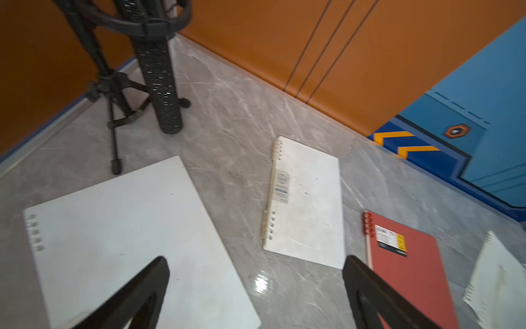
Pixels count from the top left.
Along the gripper's pointing direction, the small frosted notebook at (404, 258) lies ahead of the fingertips by 18.1 centimeters.
To center on the small frosted notebook at (404, 258), the arm must translate right.
